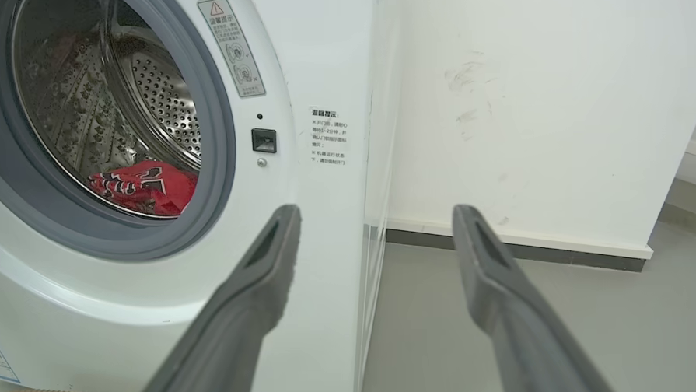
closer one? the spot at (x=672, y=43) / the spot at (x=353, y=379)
the spot at (x=353, y=379)

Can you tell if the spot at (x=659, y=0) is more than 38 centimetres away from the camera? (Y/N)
Y

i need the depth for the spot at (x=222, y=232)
about 42.2 centimetres

